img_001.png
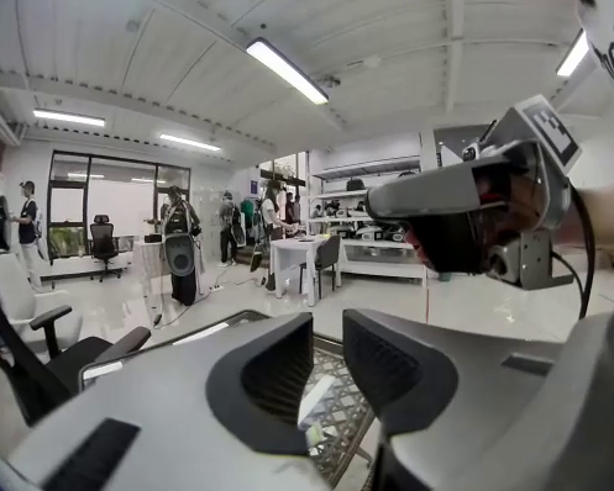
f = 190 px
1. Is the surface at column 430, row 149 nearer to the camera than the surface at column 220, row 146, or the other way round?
It's the surface at column 430, row 149.
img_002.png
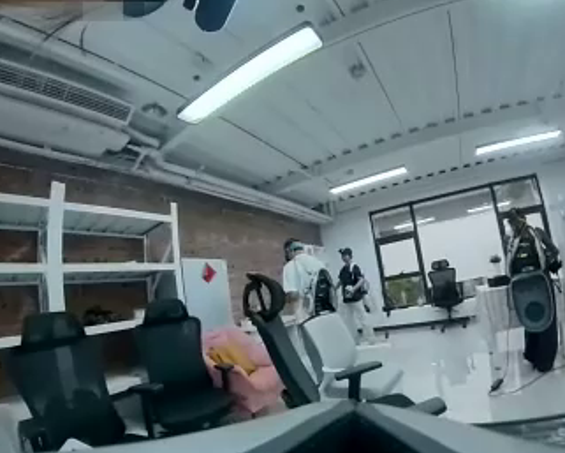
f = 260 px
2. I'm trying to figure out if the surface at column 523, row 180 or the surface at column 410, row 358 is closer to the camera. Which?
The surface at column 410, row 358 is closer to the camera.
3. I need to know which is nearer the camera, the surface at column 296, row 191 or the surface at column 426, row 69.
The surface at column 426, row 69 is in front.
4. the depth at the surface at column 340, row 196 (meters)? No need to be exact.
Roughly 4.1 metres from the viewpoint.
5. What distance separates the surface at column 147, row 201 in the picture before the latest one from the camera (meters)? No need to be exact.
3.0 metres from the camera.
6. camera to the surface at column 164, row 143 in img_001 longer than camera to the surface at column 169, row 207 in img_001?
Yes.
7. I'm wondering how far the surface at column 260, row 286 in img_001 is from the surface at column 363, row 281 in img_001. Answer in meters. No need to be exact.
Estimated: 1.5 metres.
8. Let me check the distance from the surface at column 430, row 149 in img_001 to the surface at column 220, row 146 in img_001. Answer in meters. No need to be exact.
3.6 metres
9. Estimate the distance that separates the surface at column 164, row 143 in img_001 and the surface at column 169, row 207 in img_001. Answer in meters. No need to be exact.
roughly 2.3 metres
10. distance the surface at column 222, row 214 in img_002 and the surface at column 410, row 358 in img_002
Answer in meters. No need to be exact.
2.7 metres or so.
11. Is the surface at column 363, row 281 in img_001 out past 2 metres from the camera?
Yes.
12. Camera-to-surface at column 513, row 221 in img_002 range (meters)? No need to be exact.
The camera is 1.6 metres from the surface at column 513, row 221 in img_002.
